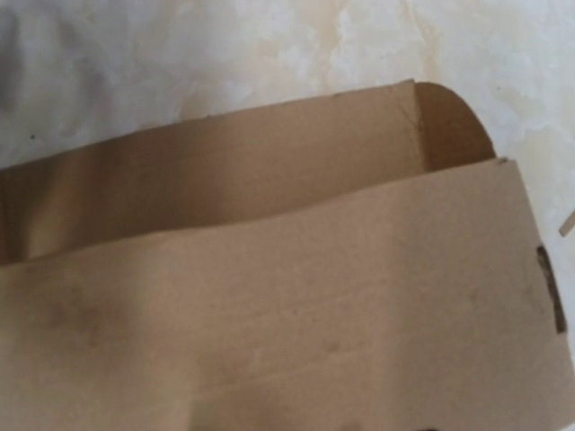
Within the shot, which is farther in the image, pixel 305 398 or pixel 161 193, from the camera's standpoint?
pixel 161 193

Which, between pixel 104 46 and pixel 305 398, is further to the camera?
pixel 104 46

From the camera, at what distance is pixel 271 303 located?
0.394 ft

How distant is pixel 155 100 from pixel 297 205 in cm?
7.3

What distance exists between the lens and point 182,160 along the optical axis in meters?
0.178

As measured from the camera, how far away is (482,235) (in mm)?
134

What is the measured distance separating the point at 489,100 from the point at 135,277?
0.182 meters

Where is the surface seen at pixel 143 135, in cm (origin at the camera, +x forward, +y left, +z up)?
(17.8, 5.6, 3.2)

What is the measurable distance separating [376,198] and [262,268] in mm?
39

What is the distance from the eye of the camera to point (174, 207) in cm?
17.4

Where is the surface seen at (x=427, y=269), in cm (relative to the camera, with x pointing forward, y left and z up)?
(12.9, -4.2, -1.6)

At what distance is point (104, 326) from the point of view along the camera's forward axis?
113 mm

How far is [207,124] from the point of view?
183mm

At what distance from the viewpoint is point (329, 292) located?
0.403ft

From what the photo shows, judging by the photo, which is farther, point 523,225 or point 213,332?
point 523,225

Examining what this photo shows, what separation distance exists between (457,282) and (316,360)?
0.157 feet

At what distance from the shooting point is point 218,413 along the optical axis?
0.368ft
